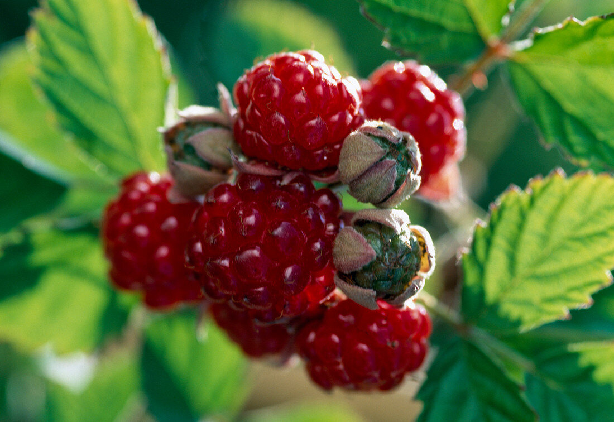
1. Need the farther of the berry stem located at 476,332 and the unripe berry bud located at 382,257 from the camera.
The berry stem.
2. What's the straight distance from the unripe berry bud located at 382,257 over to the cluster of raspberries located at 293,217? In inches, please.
0.4 inches.
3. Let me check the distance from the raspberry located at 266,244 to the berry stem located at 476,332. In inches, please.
1.4 inches.
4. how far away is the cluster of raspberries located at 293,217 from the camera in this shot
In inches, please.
3.3 inches.
